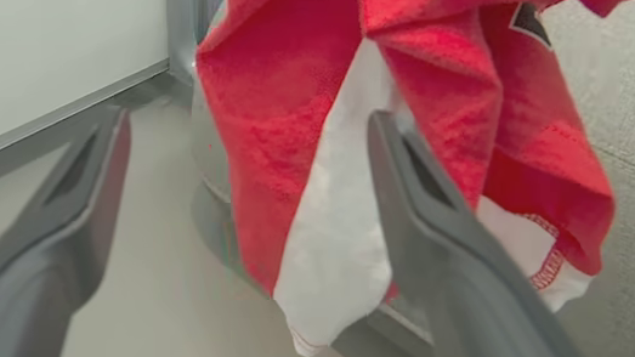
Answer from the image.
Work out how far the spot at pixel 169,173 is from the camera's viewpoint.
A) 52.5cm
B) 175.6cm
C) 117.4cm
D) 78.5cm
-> D
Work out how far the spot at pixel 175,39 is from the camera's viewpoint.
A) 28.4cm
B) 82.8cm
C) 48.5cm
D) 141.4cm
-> B
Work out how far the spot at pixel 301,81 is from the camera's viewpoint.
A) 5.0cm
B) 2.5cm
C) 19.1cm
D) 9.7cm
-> C
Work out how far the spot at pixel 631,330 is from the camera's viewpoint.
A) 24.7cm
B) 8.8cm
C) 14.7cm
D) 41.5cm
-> D
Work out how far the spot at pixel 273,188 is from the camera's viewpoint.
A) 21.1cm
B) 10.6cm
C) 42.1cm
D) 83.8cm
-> A
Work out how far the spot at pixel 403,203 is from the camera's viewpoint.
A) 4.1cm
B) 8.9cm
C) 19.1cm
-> B
